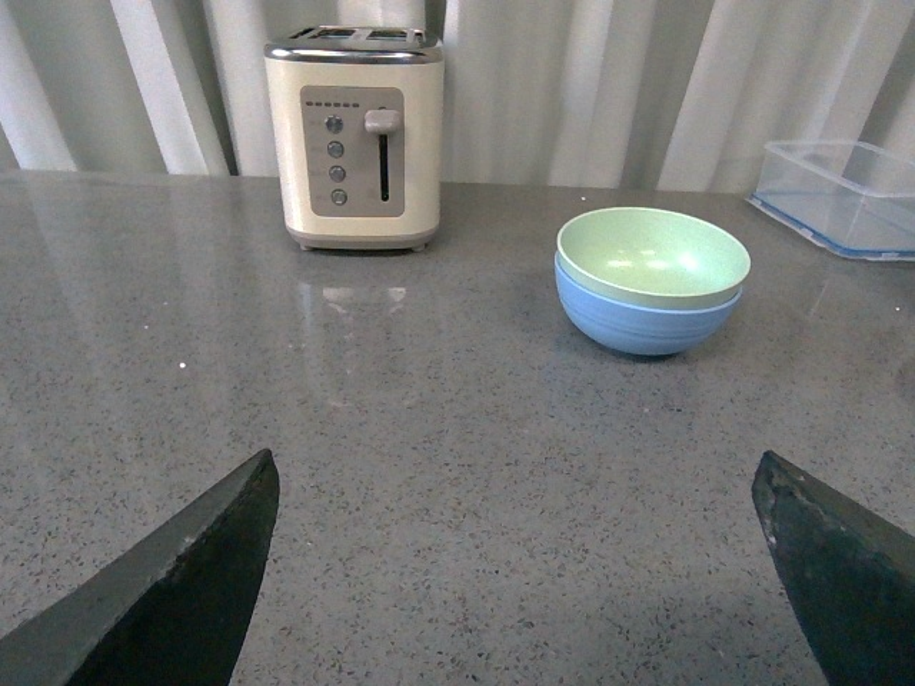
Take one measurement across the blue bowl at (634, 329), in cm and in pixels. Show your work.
Real size ≈ 11.0 cm
Edges: (561, 299), (719, 327)
Apparent size = √((719 − 561)² + (327 − 299)²) = 160 px
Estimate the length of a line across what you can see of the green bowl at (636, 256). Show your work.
Real size ≈ 13.5 cm
Edges: (558, 246), (748, 270)
Apparent size = √((748 − 558)² + (270 − 246)²) = 192 px
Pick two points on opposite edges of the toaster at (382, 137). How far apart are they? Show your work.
Real size ≈ 14.4 cm
Edges: (275, 137), (441, 137)
Apparent size = 441 − 275 = 166 px
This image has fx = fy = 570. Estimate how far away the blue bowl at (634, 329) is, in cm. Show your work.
Distance from the camera = focal length × real size / apparent size = 570 × 11.0 / 160 = 39.2 cm
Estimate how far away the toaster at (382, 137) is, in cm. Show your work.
Distance from the camera = focal length × real size / apparent size = 570 × 14.4 / 166 = 49.4 cm
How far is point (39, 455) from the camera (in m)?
0.31
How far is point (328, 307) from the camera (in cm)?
46.8
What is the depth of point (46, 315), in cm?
44.2
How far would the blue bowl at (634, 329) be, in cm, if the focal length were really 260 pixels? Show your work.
Distance from the camera = focal length × real size / apparent size = 260 × 11.0 / 160 = 17.9 cm
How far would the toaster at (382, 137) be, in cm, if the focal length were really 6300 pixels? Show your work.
Distance from the camera = focal length × real size / apparent size = 6300 × 14.4 / 166 = 546.5 cm
